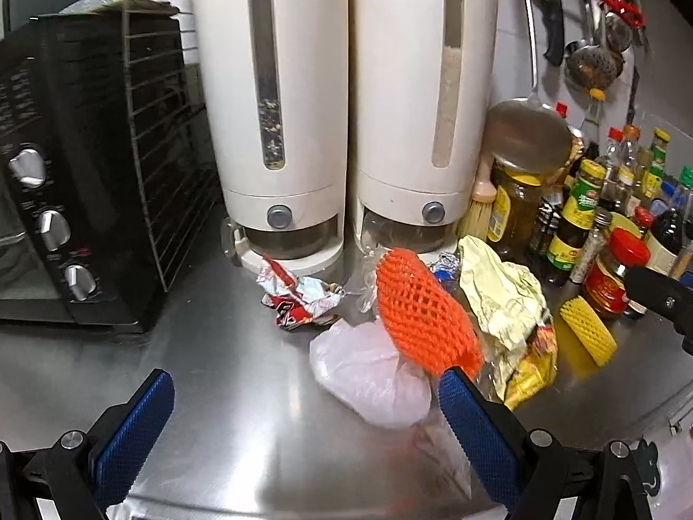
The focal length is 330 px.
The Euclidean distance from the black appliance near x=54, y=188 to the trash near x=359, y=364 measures 29.2 cm.
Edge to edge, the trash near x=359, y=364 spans 5.1 cm.
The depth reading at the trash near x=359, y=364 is 21.6 cm.
